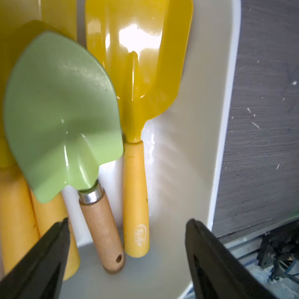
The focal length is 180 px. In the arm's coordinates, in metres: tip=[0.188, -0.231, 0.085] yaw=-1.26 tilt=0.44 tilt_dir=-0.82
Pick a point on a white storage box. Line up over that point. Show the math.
White storage box: at (222, 114)
Spot straight below the gripper: (97, 184)
Offset right in the picture: about 0.067 m
Offset up in the picture: about 0.053 m
Picture right, in the arm's axes = (cos(yaw), sin(yaw)) = (cos(-1.26), sin(-1.26)) = (0.306, -0.952)
Picture up, in the arm's axes = (-sin(yaw), cos(yaw)) = (0.952, 0.306)
Move = offset right * picture right + offset up * picture up = 0.067 * (0.306, -0.952) + 0.053 * (0.952, 0.306) = (0.071, -0.048) m
Goal = tip + move = (0.188, -0.231) + (0.071, -0.048) = (0.259, -0.279) m
Length of the move = sqrt(0.071^2 + (-0.048)^2) = 0.086 m
Already lined up (within 0.02 m)? 0.086 >= 0.02, so no
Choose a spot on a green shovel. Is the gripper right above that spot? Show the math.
Green shovel: at (61, 114)
Spot straight below the gripper: (97, 184)
Offset right in the picture: about -0.021 m
Offset up in the picture: about 0.054 m
Picture right, in the arm's axes = (cos(yaw), sin(yaw)) = (cos(-1.26), sin(-1.26)) = (0.306, -0.952)
Picture up, in the arm's axes = (-sin(yaw), cos(yaw)) = (0.952, 0.306)
Move = offset right * picture right + offset up * picture up = -0.021 * (0.306, -0.952) + 0.054 * (0.952, 0.306) = (0.045, 0.037) m
Goal = tip + move = (0.188, -0.231) + (0.045, 0.037) = (0.233, -0.194) m
Length of the move = sqrt(0.045^2 + 0.037^2) = 0.058 m
Lined up (within 0.02 m)? 0.058 >= 0.02, so no
